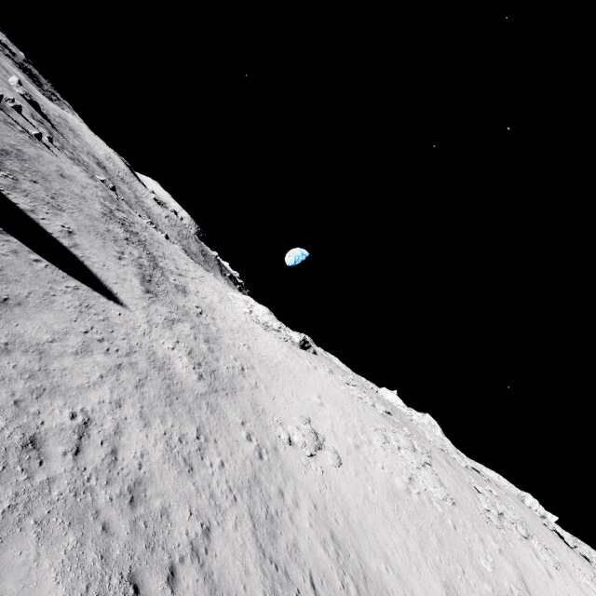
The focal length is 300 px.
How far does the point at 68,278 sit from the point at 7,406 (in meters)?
9.83

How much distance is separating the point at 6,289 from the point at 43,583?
34.8 ft

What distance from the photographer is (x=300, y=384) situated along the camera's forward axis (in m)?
28.7

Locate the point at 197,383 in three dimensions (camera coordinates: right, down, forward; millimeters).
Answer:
(-5816, 4950, 17312)

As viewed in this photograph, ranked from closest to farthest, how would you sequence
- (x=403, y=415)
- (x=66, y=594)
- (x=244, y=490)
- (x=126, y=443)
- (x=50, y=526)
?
(x=66, y=594), (x=50, y=526), (x=126, y=443), (x=244, y=490), (x=403, y=415)

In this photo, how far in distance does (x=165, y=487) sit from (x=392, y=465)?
67.5 feet

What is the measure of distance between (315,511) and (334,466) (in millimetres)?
5316

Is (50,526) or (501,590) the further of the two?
(501,590)

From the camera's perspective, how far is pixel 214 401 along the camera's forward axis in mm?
16891

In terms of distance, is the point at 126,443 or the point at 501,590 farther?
the point at 501,590

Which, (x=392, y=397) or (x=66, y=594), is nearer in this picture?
(x=66, y=594)

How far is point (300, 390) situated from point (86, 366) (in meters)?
18.8

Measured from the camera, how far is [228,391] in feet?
63.0

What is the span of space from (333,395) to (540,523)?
27.4 meters

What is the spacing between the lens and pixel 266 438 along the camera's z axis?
57.5 feet

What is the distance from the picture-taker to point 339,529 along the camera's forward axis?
14820mm

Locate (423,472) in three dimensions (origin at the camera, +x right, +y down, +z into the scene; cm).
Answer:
(1076, 1501, 2561)

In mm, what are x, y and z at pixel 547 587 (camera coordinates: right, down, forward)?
(18848, 21878, 22547)

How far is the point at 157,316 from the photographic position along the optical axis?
67.7 ft

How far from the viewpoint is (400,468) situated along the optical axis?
2455 cm

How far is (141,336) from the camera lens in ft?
55.3

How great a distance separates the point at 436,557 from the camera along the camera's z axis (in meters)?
17.8

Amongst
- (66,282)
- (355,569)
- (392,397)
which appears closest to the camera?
(355,569)
